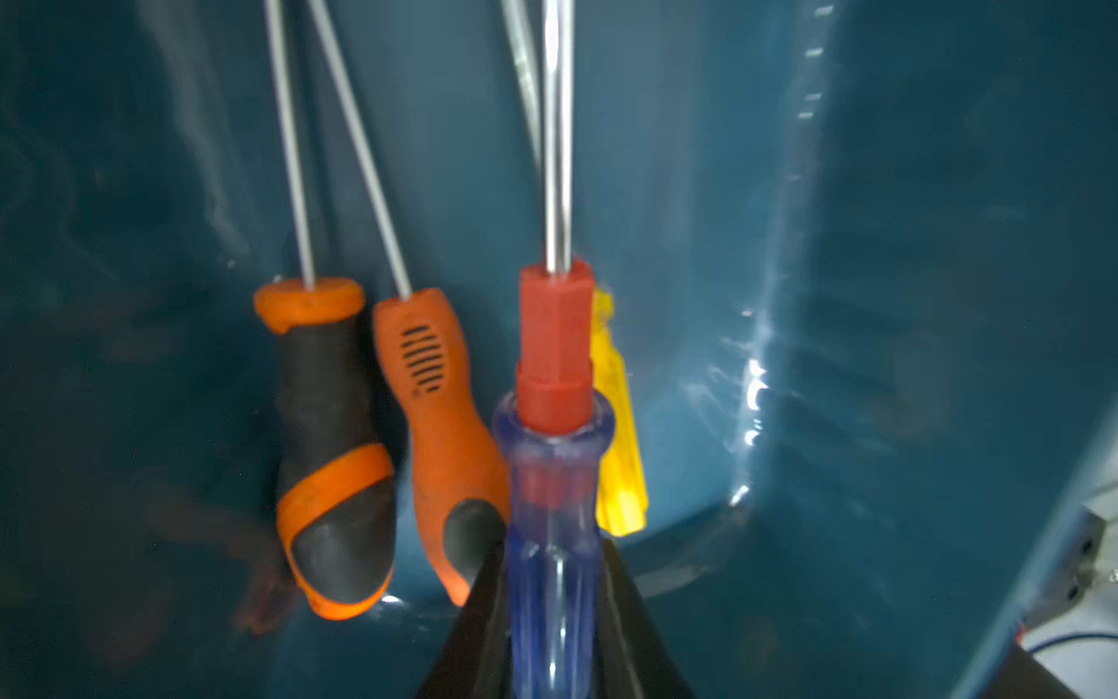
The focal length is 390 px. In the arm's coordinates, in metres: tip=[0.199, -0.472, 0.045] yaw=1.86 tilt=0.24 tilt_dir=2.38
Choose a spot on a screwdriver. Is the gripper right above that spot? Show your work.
Screwdriver: at (460, 474)
Spot straight below the gripper: (553, 564)
Gap right in the image ≈ -0.021 m
Gap up in the image ≈ 0.021 m
Image right, in the arm's axes = (cos(yaw), sin(yaw)) = (cos(1.86), sin(1.86)) = (-0.285, 0.958)
Image up, in the arm's axes = (-sin(yaw), cos(yaw)) = (-0.958, -0.285)
Move = gap right * image right + gap up * image up = -0.021 * (-0.285, 0.958) + 0.021 * (-0.958, -0.285) = (-0.014, -0.026) m
Target = tip + move = (0.199, -0.472) + (-0.014, -0.026) = (0.185, -0.498) m
Distance to move = sqrt((-0.014)^2 + (-0.026)^2) = 0.030 m
Lined up (within 0.02 m)? 0.030 >= 0.02, so no
